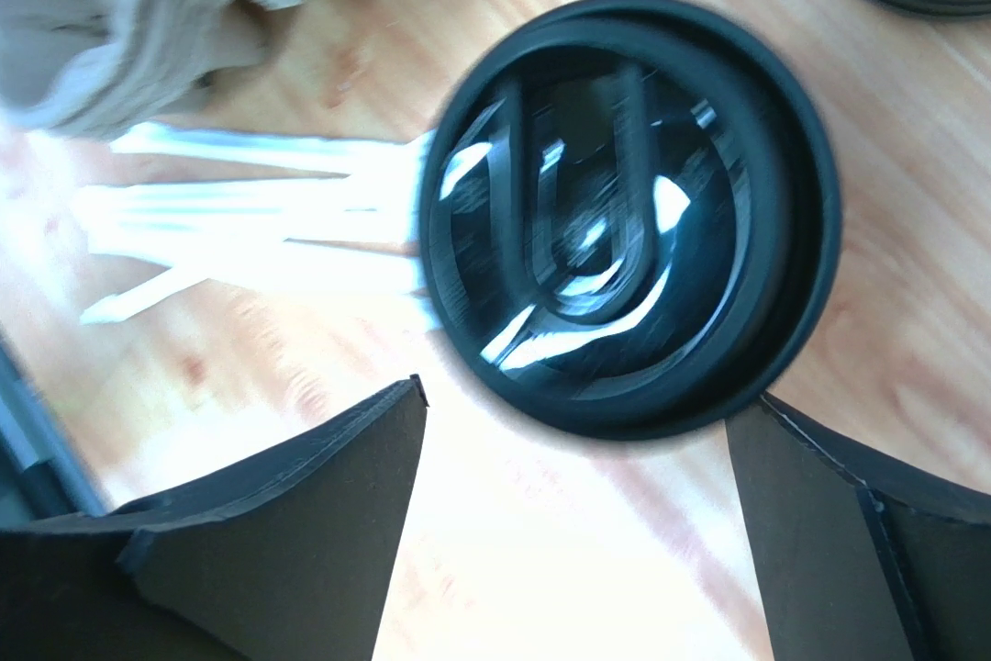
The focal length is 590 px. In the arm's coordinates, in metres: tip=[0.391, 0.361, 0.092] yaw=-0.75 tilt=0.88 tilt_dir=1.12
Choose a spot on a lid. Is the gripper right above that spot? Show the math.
Lid: at (629, 220)
Spot straight below the gripper: (571, 396)
Offset right in the picture ≈ 0.025 m
Offset up in the picture ≈ 0.037 m
Picture right, in the arm's axes = (cos(yaw), sin(yaw)) = (cos(-0.75), sin(-0.75)) = (0.732, -0.682)
Picture up, in the arm's axes = (-sin(yaw), cos(yaw)) = (0.682, 0.732)
Move = offset right * picture right + offset up * picture up = 0.025 * (0.732, -0.682) + 0.037 * (0.682, 0.732) = (0.044, 0.010) m
Goal = tip + move = (0.391, 0.361) + (0.044, 0.010) = (0.435, 0.371) m
Distance to move = sqrt(0.044^2 + 0.010^2) = 0.045 m
Lined up (within 0.02 m)? 0.045 >= 0.02, so no
